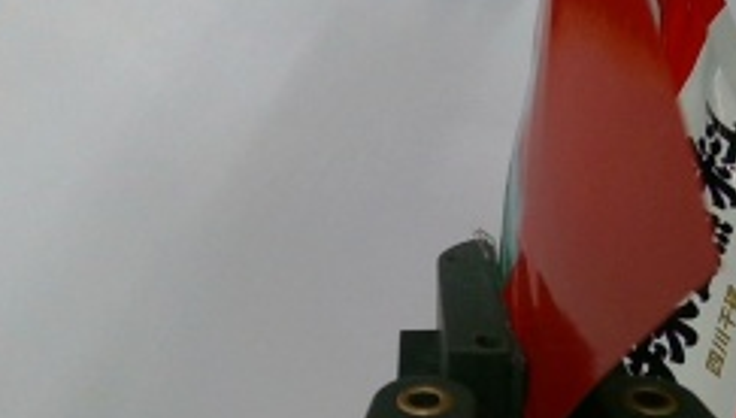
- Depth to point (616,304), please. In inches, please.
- About 2.4 inches.
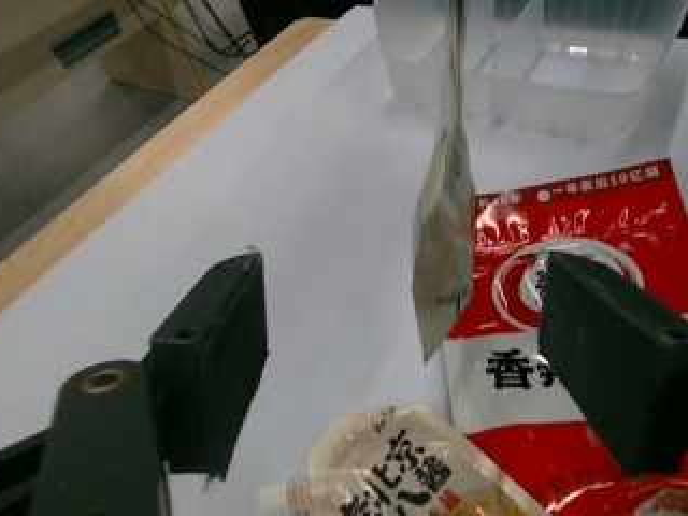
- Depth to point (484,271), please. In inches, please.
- About 12.0 inches.
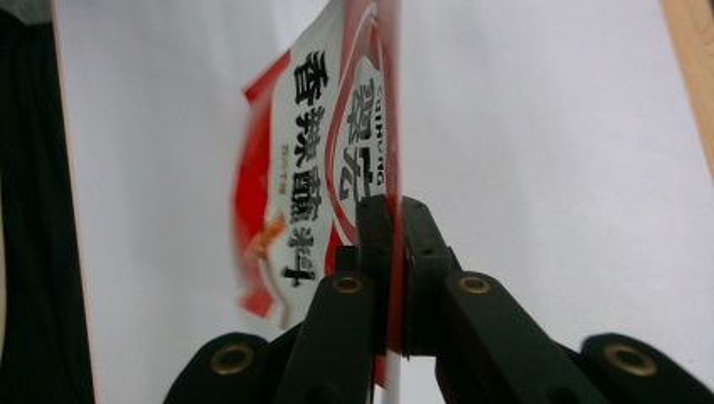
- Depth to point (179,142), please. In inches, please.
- About 9.8 inches.
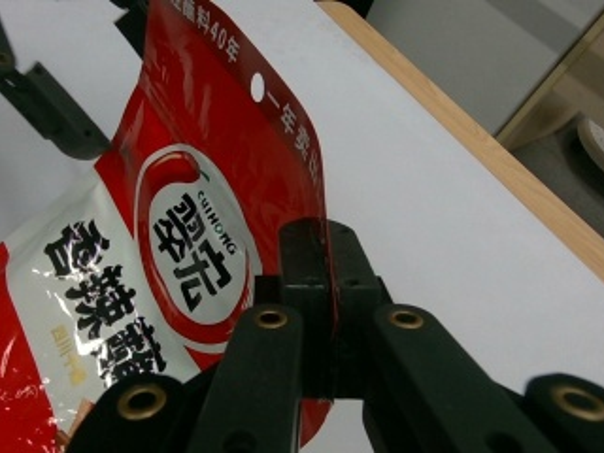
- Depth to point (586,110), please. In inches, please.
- About 48.8 inches.
